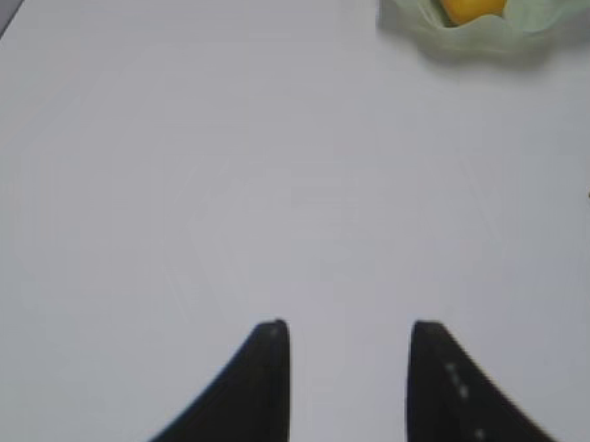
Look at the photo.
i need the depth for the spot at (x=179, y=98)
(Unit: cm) 52.8cm.
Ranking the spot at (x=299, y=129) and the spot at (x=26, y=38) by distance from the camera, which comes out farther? The spot at (x=26, y=38).
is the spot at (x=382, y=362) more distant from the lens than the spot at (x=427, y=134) Nope.
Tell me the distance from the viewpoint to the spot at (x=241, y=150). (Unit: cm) 48.8cm.
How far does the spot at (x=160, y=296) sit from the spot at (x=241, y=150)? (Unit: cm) 13.4cm.
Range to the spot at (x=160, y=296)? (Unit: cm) 41.0cm.
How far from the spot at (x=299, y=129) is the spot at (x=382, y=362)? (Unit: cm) 20.3cm.
